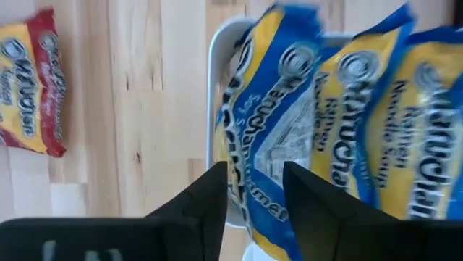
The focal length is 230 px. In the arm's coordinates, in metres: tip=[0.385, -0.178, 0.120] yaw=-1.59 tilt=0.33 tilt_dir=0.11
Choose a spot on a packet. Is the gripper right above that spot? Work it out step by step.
Packet: pixel (32, 87)
Going straight down, the gripper lands at: (256, 170)
Offset right in the image ≈ -0.198 m
Offset up in the image ≈ 0.054 m
Image right, in the arm's axes = (cos(yaw), sin(yaw)) = (cos(-1.59), sin(-1.59)) = (-0.019, -1.000)
Image up, in the arm's axes = (-sin(yaw), cos(yaw)) = (1.000, -0.019)
Move = offset right * image right + offset up * image up = -0.198 * (-0.019, -1.000) + 0.054 * (1.000, -0.019) = (0.058, 0.197) m
New position = tip + move = (0.385, -0.178) + (0.058, 0.197) = (0.443, 0.019) m
Length of the move = sqrt(0.058^2 + 0.197^2) = 0.205 m
Lined up (within 0.02 m)? 0.205 >= 0.02, so no
